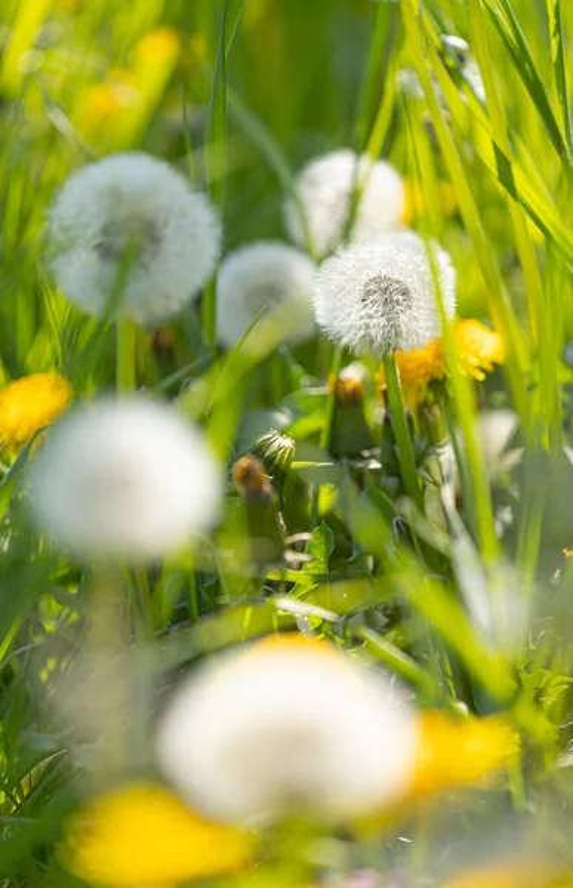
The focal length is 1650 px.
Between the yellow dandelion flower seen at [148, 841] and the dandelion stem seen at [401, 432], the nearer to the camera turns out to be the yellow dandelion flower.
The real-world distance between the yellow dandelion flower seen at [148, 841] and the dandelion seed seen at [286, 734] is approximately four centimetres.
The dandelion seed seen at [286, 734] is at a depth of thirty-one centimetres.
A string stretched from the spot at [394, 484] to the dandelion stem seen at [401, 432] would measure two centimetres.
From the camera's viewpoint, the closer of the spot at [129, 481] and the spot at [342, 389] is the spot at [129, 481].
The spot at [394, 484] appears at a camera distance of forty-eight centimetres.
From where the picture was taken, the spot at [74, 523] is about thirty-four centimetres away.
